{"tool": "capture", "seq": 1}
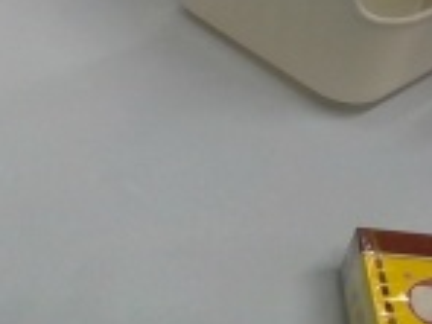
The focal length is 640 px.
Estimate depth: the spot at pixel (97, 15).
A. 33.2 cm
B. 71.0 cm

A. 33.2 cm

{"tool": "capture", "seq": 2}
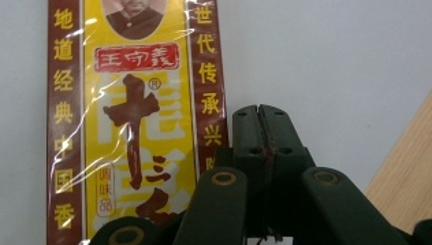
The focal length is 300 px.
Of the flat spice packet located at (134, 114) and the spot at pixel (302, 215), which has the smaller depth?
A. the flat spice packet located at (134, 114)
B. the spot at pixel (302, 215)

B. the spot at pixel (302, 215)

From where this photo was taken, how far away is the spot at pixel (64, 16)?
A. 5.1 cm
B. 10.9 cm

B. 10.9 cm

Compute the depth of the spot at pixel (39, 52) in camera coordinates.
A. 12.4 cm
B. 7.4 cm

A. 12.4 cm

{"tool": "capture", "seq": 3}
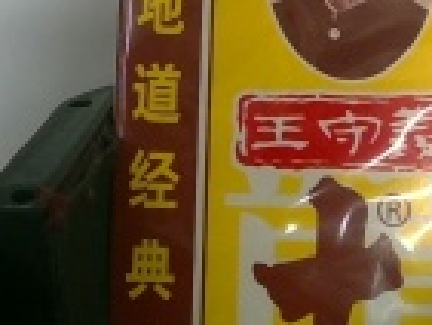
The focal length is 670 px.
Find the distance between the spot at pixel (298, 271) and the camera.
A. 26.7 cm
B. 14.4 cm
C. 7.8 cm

C. 7.8 cm

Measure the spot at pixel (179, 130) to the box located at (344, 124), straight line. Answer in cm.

1.9 cm

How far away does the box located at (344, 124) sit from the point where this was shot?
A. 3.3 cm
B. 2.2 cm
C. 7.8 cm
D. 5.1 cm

C. 7.8 cm

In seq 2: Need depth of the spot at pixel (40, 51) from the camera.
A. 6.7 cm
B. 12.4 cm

B. 12.4 cm

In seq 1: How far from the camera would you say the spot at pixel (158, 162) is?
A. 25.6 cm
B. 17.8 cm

A. 25.6 cm

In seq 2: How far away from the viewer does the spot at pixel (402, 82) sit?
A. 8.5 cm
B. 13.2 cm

B. 13.2 cm

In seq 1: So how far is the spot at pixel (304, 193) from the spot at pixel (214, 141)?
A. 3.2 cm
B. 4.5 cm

B. 4.5 cm

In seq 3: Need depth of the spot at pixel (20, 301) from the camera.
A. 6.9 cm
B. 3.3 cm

A. 6.9 cm

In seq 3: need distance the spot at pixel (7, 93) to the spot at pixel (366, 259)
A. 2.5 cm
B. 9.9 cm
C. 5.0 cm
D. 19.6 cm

B. 9.9 cm

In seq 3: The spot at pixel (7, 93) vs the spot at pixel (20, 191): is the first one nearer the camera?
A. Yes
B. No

B. No

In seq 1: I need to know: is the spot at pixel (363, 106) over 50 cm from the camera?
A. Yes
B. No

B. No

